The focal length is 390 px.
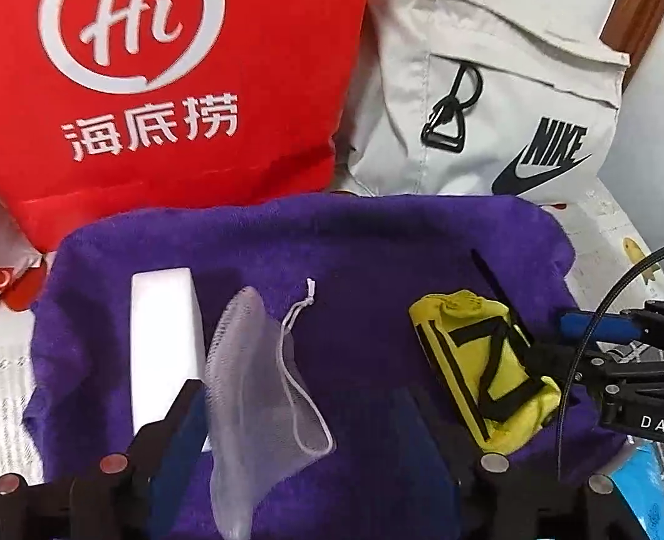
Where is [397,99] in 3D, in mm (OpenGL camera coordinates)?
(45, 113, -236)

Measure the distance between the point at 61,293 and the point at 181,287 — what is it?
0.079m

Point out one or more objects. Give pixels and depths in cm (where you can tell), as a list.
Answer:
- sheer mesh drawstring pouch (257, 388)
- white foam block (163, 319): 15.7 cm
- red bag (160, 43): 14.0 cm

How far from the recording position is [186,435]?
8.8cm

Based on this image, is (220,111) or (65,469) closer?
(65,469)

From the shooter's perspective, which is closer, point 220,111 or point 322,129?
point 220,111

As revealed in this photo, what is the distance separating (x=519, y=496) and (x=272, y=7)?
0.197 meters

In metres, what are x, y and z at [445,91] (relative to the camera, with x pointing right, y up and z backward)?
(0.077, 0.119, -0.230)

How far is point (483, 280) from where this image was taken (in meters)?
0.264

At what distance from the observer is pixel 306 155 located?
232 millimetres

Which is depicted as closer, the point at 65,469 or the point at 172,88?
the point at 65,469

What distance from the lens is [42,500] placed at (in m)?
0.056

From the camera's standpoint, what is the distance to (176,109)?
6.82 inches

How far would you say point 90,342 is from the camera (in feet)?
0.584

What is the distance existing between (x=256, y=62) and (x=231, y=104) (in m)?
0.027

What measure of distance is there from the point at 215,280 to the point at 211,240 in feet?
0.080

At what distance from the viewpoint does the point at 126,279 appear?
0.207m

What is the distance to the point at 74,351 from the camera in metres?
0.161
